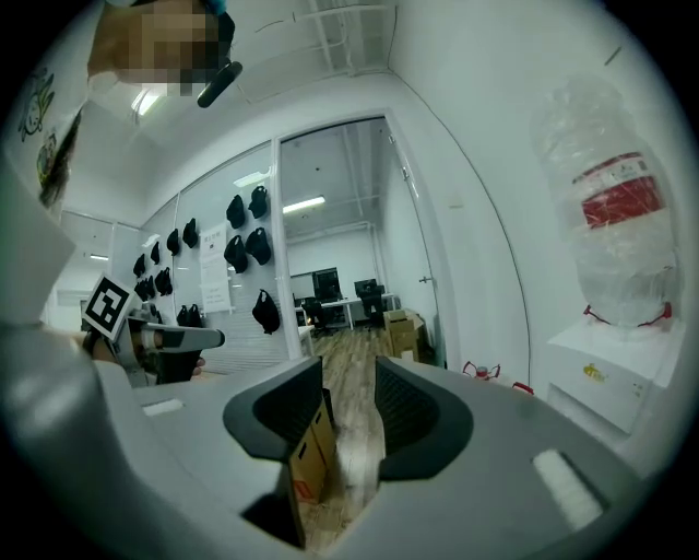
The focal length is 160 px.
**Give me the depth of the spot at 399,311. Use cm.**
I'd estimate 226.2 centimetres.

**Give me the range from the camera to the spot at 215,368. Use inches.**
Estimated at 40.0 inches.

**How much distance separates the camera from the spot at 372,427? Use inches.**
The camera is 38.2 inches from the spot at 372,427.

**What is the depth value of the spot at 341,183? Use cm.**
Roughly 336.7 centimetres.

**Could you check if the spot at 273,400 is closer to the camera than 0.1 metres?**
yes

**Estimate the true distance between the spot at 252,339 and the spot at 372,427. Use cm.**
Just about 107.4 centimetres.

